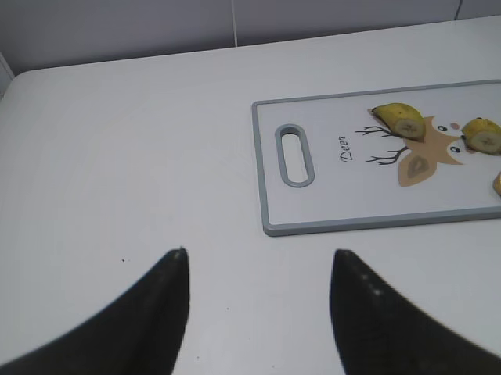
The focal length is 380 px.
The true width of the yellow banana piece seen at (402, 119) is 3.9 centimeters.
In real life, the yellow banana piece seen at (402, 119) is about 7.1 centimeters long.
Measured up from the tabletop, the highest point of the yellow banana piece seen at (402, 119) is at 3.2 centimeters.
